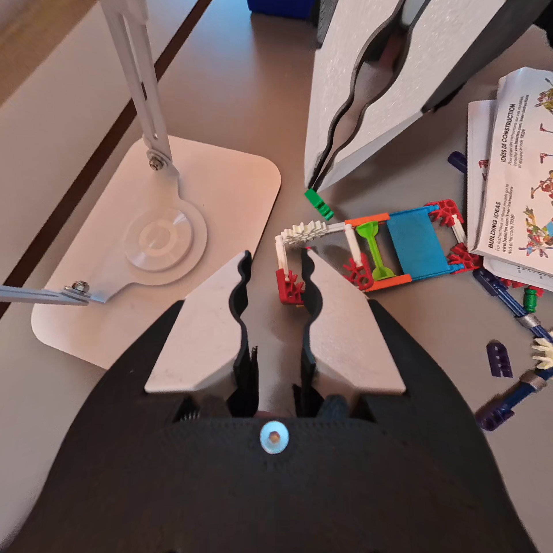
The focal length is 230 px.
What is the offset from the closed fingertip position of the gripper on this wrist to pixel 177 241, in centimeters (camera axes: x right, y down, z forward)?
(-8.7, -1.5, 5.2)

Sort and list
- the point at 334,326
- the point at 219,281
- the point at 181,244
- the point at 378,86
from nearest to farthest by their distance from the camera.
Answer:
1. the point at 334,326
2. the point at 219,281
3. the point at 181,244
4. the point at 378,86

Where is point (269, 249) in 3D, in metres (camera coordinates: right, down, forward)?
(-0.006, -0.024, 0.207)

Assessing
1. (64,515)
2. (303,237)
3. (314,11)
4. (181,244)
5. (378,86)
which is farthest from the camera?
(314,11)

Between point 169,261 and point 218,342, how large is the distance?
0.481 ft

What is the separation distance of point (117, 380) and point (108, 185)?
24.2 centimetres

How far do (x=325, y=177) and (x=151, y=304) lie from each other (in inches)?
6.64

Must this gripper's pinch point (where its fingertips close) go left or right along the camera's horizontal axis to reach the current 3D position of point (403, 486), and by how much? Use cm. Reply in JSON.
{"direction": "right", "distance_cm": 2.3}

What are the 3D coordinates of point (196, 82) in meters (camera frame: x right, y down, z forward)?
(-0.093, -0.226, 0.271)

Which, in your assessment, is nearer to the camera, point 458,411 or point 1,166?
point 458,411

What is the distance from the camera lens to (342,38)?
0.11 meters

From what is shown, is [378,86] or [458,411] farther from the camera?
[378,86]

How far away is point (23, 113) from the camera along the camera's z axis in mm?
275

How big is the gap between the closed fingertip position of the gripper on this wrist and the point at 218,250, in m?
0.08

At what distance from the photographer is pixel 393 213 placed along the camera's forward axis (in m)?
0.20

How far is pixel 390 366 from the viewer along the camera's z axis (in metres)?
0.07

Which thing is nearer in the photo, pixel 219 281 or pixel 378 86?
pixel 219 281

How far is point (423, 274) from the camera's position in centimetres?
18.5

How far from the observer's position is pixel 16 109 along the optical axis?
0.911 feet

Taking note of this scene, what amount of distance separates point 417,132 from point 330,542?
29.9 cm

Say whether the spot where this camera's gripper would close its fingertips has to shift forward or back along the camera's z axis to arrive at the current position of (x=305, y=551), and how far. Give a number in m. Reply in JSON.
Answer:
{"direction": "back", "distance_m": 0.116}

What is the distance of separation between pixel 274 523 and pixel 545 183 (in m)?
0.28

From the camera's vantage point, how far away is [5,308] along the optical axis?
0.690 feet

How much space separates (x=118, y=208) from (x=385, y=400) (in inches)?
10.35

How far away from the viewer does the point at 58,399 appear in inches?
7.20

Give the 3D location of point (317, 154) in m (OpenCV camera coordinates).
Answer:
(0.023, -0.069, 0.132)

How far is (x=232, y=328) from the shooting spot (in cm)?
8.0
